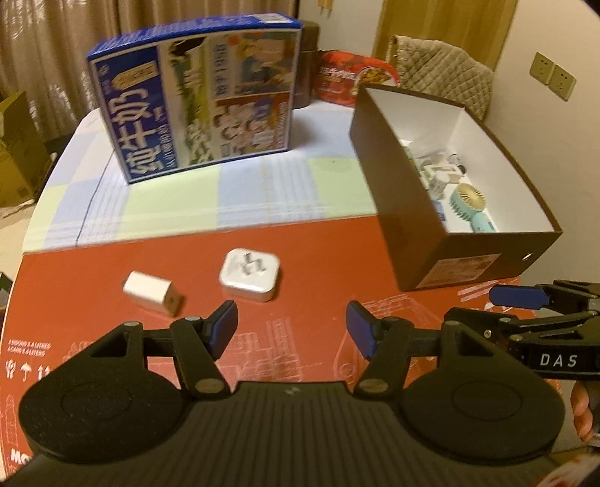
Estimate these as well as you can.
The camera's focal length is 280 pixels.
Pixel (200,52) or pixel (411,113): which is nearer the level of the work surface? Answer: Pixel (411,113).
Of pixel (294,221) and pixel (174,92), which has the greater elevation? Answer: Pixel (174,92).
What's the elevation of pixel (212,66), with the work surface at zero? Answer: Roughly 16.9 cm.
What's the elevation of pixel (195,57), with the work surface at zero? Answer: Roughly 18.6 cm.
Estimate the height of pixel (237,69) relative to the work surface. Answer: Roughly 16.0 cm.
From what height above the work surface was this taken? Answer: Roughly 28.9 cm.
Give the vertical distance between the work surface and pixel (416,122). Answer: Roughly 5.2 cm.
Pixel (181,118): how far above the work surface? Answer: Roughly 9.8 cm.
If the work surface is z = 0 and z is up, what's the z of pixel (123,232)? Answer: Roughly 0.0 cm.
